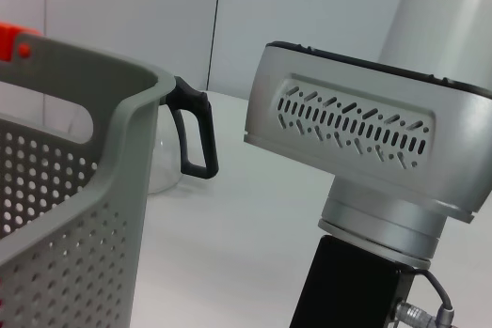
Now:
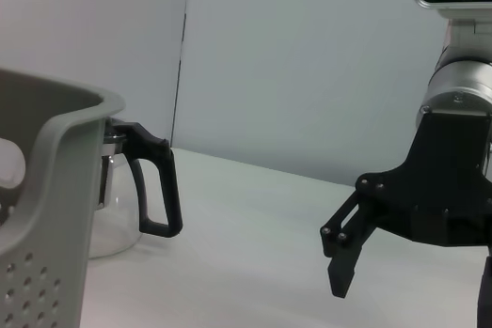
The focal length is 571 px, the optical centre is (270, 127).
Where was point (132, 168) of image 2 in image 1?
[174, 117]
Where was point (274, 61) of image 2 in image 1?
[306, 11]
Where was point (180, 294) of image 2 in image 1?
[216, 229]
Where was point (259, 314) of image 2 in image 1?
[284, 248]
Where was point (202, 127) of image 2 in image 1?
[237, 72]
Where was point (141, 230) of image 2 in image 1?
[182, 171]
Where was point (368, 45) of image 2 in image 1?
out of view
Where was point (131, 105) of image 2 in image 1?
[171, 53]
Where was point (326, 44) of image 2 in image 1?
out of view
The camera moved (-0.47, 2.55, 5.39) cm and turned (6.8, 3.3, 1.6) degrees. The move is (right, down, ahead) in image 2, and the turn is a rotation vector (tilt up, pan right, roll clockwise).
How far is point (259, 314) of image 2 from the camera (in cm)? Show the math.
In image 1: (284, 248)
Lens distortion: small
With the camera's turn undone = (284, 248) rotated by (-6.8, -3.3, -1.6) degrees = (255, 321)
Parallax in y = 321 - 314 = 7 px, too small to triangulate
Estimated depth ~ 46.9 cm
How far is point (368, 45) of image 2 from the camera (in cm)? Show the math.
In image 1: out of view, so can't triangulate
Estimated depth ~ 84.9 cm
